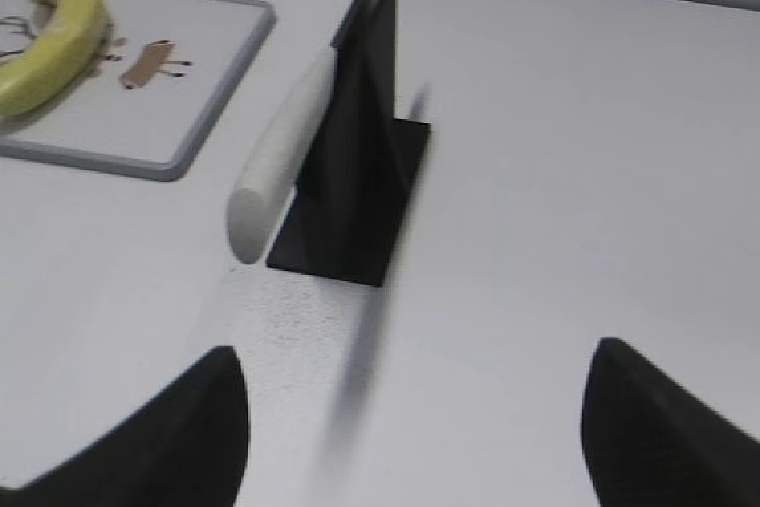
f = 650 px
how much further forward from the gripper tips to the pale knife handle located at column 269, row 174
Answer: roughly 161 millimeters
The cutting board located at column 137, row 114, relative to the gripper: left side or right side?
Answer: left
Give the along-axis distance from the fingertip plane to the cutting board located at column 137, row 114.
Answer: roughly 399 millimeters
Tell me whether the pale knife handle located at column 269, row 174 sits left of the fingers. Write 1 for yes and 0 for no.
Answer: 1
